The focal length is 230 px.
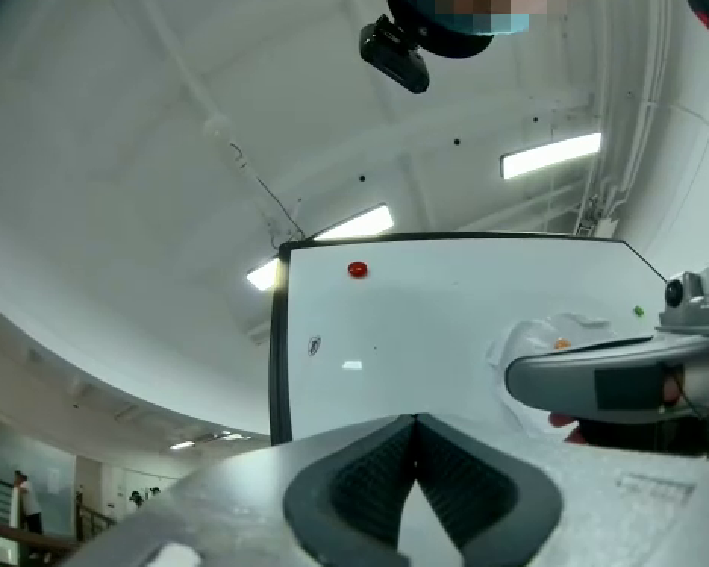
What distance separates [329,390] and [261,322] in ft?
10.99

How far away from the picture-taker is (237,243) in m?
2.50

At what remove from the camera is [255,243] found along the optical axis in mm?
2538

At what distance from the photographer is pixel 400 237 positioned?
17.22 inches

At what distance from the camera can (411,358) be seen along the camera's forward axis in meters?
0.25

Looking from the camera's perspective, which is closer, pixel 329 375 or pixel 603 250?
pixel 329 375

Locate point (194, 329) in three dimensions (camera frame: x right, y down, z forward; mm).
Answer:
(-2102, 563, 2790)

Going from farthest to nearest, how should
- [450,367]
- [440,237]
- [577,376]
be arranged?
[440,237], [450,367], [577,376]

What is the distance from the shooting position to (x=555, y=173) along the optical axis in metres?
2.11

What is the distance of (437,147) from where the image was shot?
2131 millimetres

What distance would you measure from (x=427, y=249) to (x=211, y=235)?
2.65 metres

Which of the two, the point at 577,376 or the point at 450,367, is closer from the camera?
the point at 577,376

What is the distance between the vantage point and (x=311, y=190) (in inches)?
91.32

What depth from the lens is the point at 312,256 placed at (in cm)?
39.3

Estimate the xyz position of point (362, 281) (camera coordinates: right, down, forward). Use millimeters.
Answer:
(12, -3, 347)

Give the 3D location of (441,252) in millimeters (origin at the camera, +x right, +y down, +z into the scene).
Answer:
(160, -60, 402)

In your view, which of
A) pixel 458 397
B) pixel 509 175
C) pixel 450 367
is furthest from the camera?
pixel 509 175

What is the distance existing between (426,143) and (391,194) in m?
0.67

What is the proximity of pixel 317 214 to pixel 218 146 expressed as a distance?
4.247 ft

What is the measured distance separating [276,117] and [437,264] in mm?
2265

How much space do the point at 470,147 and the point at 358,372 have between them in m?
2.78

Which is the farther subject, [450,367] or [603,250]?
[603,250]

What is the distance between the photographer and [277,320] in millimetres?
296
